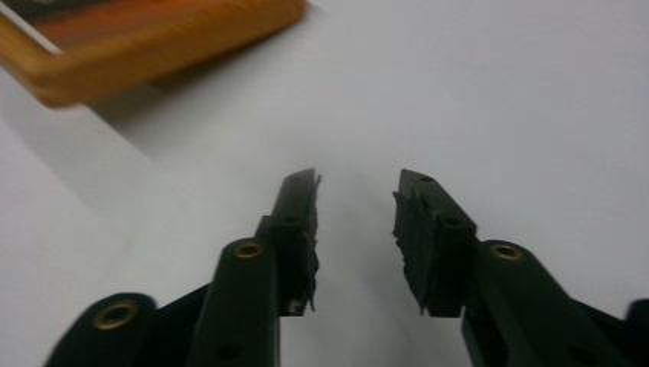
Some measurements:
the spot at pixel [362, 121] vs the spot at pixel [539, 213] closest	The spot at pixel [539, 213]
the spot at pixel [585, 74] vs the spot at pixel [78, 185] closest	The spot at pixel [78, 185]
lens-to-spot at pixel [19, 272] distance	15 cm
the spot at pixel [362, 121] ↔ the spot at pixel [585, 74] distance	14 cm
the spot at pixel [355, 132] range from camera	19 cm
